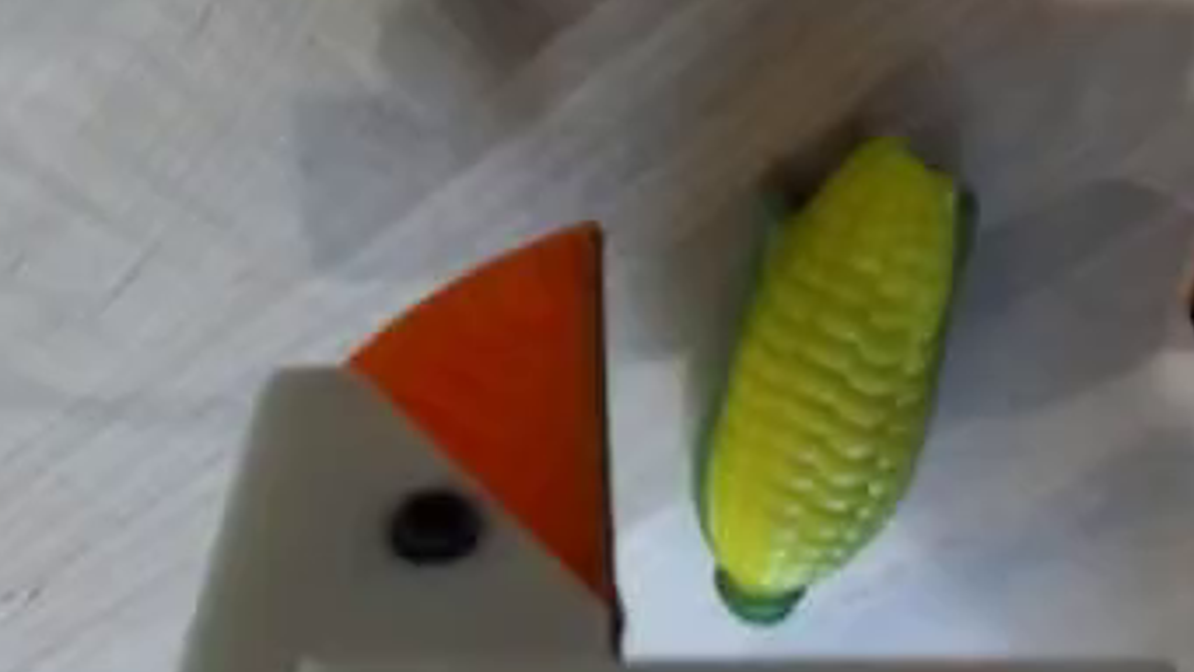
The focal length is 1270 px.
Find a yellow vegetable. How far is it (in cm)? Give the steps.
Location: (831, 379)
Edges: (737, 354), (927, 413)
Apparent size = √((927 - 737)² + (413 - 354)²) = 199 px
Actual size ≈ 3.2 cm
Depth = focal length × actual size / apparent size = 1270 × 3.2 / 199 = 20.4 cm
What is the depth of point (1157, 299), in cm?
22.5
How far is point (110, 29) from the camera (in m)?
0.187
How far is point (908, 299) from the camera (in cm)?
19.3
